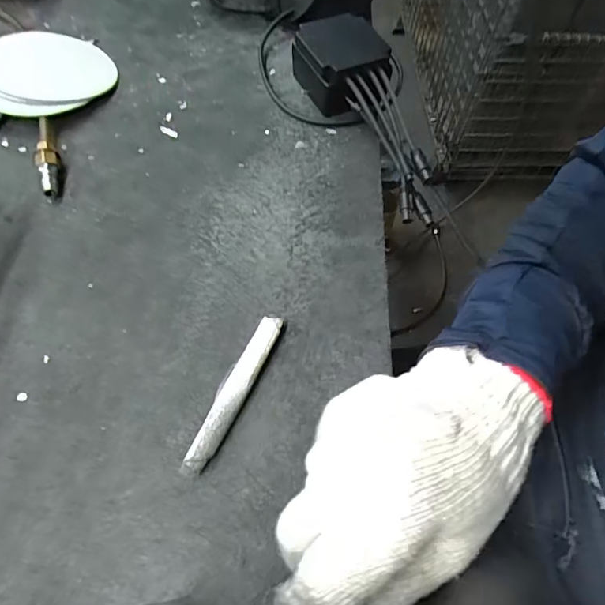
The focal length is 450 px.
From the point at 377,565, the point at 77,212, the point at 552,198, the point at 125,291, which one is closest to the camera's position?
the point at 377,565

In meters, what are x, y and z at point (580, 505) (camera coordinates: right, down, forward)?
(0.173, 0.126, 0.267)

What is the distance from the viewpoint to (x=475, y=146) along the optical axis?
4.409ft

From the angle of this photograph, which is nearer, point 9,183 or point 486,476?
point 486,476

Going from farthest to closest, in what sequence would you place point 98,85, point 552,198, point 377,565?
point 98,85 > point 552,198 > point 377,565

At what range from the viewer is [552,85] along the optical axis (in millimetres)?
1198

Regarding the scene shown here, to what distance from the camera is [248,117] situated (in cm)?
45.5

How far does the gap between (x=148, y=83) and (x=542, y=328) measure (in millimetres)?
444

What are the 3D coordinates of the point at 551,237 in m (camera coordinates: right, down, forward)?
(0.159, -0.041, 0.279)

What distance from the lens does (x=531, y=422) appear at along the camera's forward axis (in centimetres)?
21.5

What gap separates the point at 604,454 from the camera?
25.8cm

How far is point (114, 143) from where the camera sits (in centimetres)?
42.9

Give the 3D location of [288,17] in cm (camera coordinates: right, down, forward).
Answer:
(-1.4, -31.6, 51.0)

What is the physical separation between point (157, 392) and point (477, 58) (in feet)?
4.493

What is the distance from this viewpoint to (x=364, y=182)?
16.21 inches

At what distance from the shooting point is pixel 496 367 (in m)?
0.225

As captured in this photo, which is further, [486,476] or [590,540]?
[590,540]

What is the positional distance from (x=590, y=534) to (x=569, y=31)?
1.261 meters

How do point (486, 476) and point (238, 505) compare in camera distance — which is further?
point (238, 505)

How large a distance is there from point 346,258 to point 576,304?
0.569 feet

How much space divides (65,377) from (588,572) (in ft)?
1.168

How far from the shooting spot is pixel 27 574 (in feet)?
0.836

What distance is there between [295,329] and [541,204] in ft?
0.641
